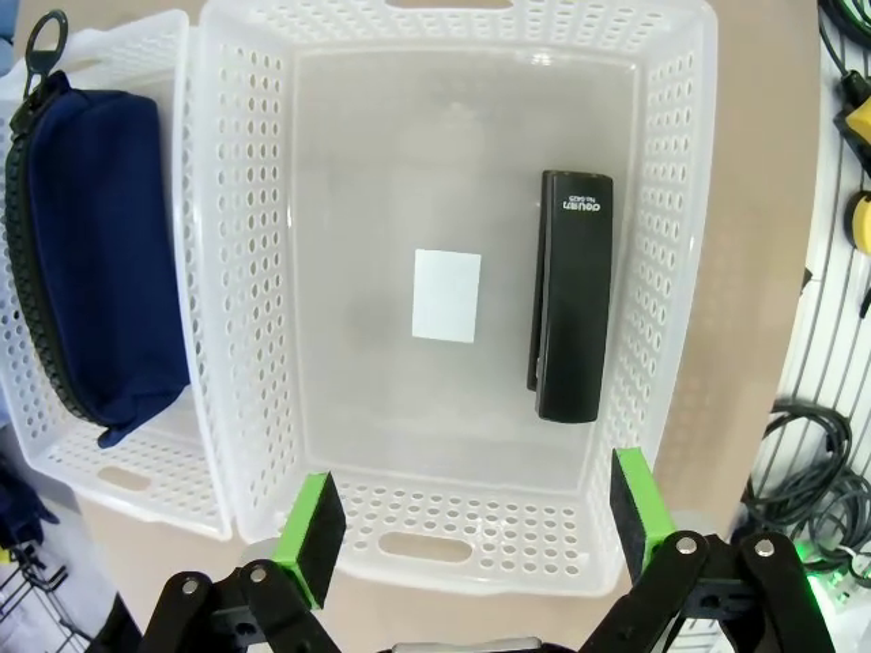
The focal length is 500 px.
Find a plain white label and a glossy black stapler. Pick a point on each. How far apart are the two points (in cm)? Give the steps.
Plain white label: at (447, 295), depth ≈ 27.1 cm
Glossy black stapler: at (572, 293), depth ≈ 21.6 cm
Offset in the image plane ≈ 5.5 cm
Depth offset = 27.1 − 21.6 = 5.5 cm
Straight-line distance = √(offset in the image plane² + depth offset²) = √(5.5² + 5.5²) = 7.8 cm
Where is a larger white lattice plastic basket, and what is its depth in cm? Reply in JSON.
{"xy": [245, 272], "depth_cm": 23.8}
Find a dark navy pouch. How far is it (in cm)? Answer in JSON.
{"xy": [102, 260], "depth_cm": 23.3}
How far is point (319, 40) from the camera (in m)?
0.220
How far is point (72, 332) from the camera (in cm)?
21.9
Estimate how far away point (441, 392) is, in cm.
29.1
